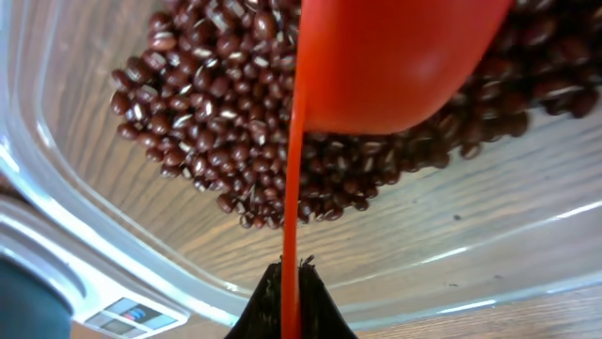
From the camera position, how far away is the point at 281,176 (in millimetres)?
121

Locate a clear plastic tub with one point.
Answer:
[86,226]

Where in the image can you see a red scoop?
(395, 66)

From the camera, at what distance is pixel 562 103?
6.9 cm

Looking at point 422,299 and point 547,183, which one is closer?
point 547,183

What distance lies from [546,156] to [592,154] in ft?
0.046

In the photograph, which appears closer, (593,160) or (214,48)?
(214,48)

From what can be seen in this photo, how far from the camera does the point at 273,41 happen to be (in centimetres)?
9.4

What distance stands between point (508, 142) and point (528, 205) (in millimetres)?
36

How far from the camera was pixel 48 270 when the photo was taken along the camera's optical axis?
238 mm

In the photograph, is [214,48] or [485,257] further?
[485,257]

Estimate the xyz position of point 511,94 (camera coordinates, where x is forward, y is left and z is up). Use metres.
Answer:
(0.074, -0.052, 0.018)

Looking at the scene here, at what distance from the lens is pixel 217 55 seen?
9.9 cm

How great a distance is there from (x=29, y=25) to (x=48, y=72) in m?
0.023

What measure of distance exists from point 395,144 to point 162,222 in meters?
0.183

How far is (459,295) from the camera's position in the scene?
18.6 centimetres

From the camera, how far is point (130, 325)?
320mm

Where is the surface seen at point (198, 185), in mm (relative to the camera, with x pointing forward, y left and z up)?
(123, 40, -7)

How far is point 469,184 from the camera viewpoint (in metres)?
0.137
